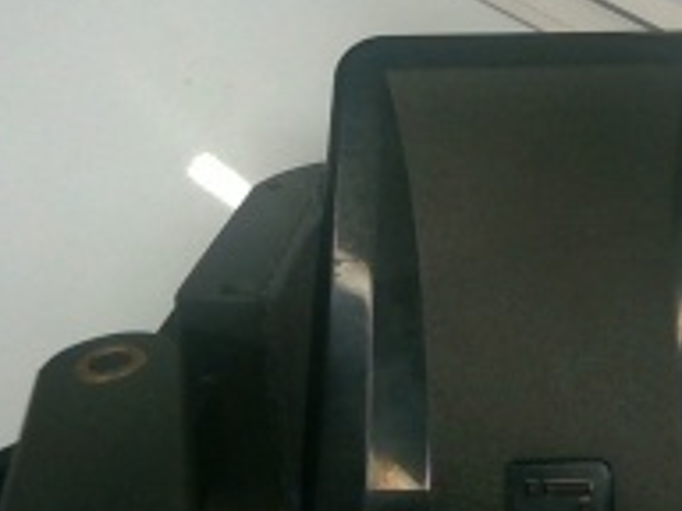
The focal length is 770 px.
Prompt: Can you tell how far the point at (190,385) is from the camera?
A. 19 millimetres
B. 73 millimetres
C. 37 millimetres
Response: B. 73 millimetres

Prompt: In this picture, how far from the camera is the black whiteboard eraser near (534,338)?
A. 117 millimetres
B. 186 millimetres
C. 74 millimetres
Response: C. 74 millimetres

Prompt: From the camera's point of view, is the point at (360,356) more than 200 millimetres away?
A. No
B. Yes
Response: A. No

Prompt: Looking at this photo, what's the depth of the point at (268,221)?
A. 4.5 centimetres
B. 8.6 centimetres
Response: B. 8.6 centimetres

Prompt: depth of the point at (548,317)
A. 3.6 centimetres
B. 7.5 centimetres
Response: B. 7.5 centimetres

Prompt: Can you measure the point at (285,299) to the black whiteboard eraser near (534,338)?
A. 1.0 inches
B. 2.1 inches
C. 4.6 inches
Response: A. 1.0 inches

